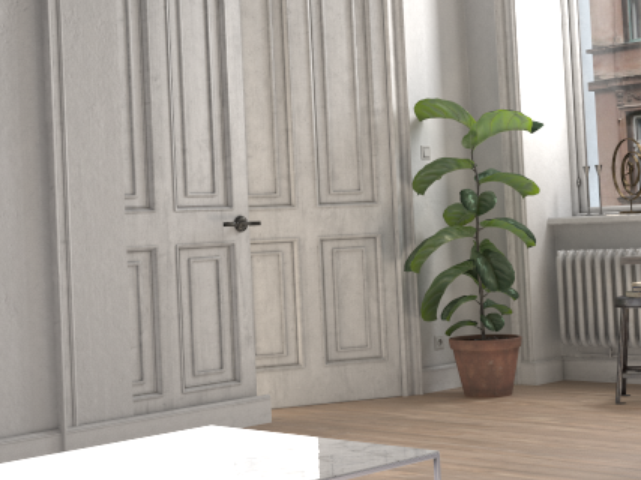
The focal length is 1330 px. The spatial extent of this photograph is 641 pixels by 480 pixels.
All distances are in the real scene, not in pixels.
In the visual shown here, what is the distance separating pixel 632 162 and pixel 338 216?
179cm

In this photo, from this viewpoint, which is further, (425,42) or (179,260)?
(425,42)

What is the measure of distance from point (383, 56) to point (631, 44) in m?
1.48

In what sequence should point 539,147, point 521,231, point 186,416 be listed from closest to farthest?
point 186,416 < point 521,231 < point 539,147

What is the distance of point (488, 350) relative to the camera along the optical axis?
7105 millimetres

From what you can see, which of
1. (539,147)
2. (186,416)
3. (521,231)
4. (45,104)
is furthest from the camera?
(539,147)

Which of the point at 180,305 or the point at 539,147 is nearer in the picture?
the point at 180,305

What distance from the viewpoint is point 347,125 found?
23.9ft

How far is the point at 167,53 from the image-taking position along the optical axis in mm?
6263

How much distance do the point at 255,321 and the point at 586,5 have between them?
2765 mm

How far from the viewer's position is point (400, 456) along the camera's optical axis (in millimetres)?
3234

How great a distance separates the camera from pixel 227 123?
21.4 feet

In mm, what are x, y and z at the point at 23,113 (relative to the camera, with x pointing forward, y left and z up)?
(5657, 1275, 544)

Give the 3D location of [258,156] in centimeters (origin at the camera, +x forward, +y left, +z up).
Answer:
(710, 33, 45)

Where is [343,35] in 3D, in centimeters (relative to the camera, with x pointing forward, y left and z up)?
(729, -12, 113)

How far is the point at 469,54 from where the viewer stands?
7863 mm

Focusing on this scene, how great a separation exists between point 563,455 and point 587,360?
2.38 meters

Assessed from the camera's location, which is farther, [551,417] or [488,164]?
[488,164]

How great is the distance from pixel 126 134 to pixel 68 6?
0.65 meters

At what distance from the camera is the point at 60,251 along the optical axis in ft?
19.0

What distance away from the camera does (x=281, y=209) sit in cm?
712

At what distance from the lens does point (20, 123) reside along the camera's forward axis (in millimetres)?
5646

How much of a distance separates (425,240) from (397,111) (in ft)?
2.42
